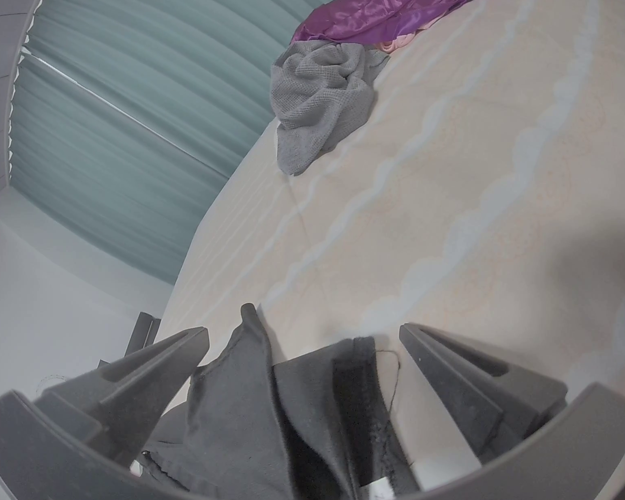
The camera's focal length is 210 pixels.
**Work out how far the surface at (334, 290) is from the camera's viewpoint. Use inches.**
5.4 in

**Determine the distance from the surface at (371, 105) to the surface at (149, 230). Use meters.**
2.088 m

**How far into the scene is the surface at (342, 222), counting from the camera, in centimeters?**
16.2 cm

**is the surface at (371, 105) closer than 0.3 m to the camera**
yes

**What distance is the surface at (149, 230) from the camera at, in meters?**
1.594 m

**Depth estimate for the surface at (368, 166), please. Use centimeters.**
16.6 cm

